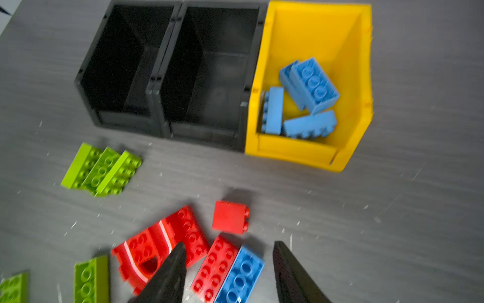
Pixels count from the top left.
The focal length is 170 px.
### Tell me how far the end effector's fingertips are from the light blue lego at (x=290, y=86). I need it in centimeters. Don't use digits.
twenty-two centimetres

### Ignoring left-right and up-down, how far ahead of the fingers along the gripper's pointing direction is the yellow bin at (x=325, y=32)? I need it in centimeters. Don't use digits.
twenty-one centimetres

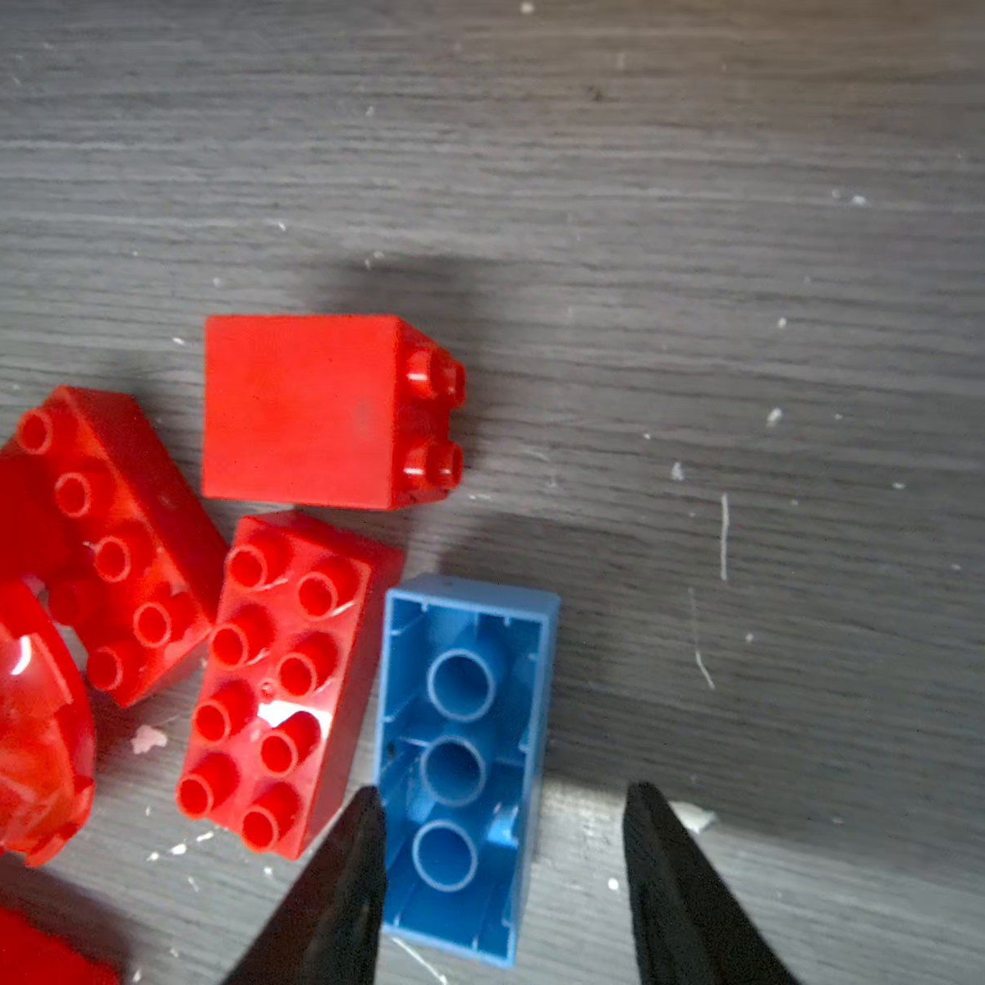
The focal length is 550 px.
### Tell me how far the end effector's fingertips are from the red lego at (x=332, y=395). I need it in centimeters. Don't use digits.
seven centimetres

### Ignoring left-right and up-down, how far ahead of the fingers along the gripper's pointing direction is the blue brick at (x=469, y=634)? I need it in centimeters. Don't use digits.
two centimetres

